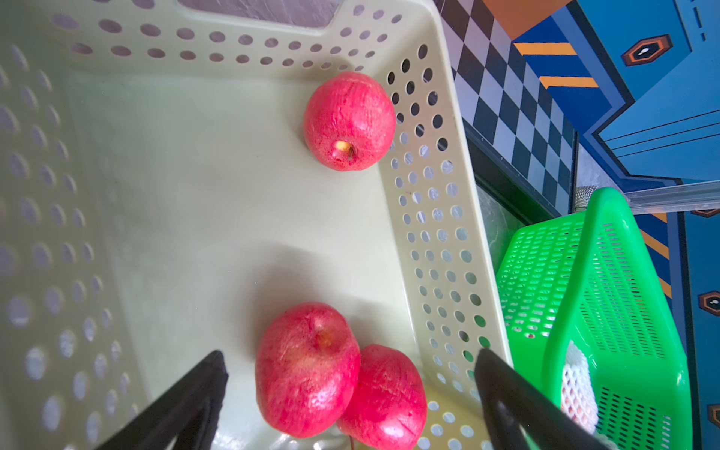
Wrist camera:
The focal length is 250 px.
Between the apple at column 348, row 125 and the green basket at column 578, row 285, which object is the closer one to the gripper's fingertips? Format: JSON
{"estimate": "apple"}
which direction does the beige basket at column 178, row 222 need to be dragged to reach the green basket at column 578, row 285, right or left? Format: JSON
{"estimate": "right"}
In the direction the gripper is pointing, would moving 4.3 cm take the fingertips beyond the beige basket at column 178, row 222? Format: JSON
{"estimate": false}
Toward the apple, does the beige basket at column 178, row 222 need to move up or down in the image? Format: JSON
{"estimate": "up"}
